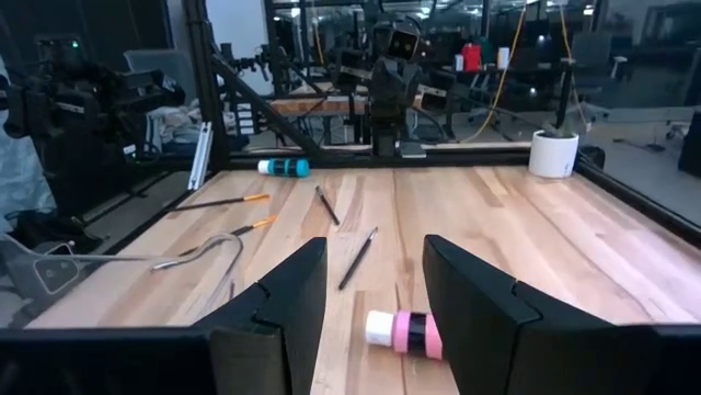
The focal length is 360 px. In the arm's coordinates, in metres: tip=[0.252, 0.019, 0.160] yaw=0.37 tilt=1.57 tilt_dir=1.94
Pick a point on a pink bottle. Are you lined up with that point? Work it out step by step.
Pink bottle: at (405, 330)
Where the gripper would land if it went straight down: below the image
Gap right in the image ≈ 0.023 m
Gap up in the image ≈ 0.133 m
Image right, in the arm's axes = (cos(yaw), sin(yaw)) = (cos(0.37), sin(0.37)) = (0.932, 0.362)
Image up, in the arm's axes = (-sin(yaw), cos(yaw)) = (-0.362, 0.932)
Move = gap right × image right + gap up × image up = 0.023 × (0.932, 0.362) + 0.133 × (-0.362, 0.932) = (-0.027, 0.132) m
Goal = tip + move = (0.252, 0.019) + (-0.027, 0.132) = (0.225, 0.151) m
Distance to move = √((-0.027)² + 0.132²) = 0.135 m
Lined up (within 0.02 m)? 0.135 ≥ 0.02, so no
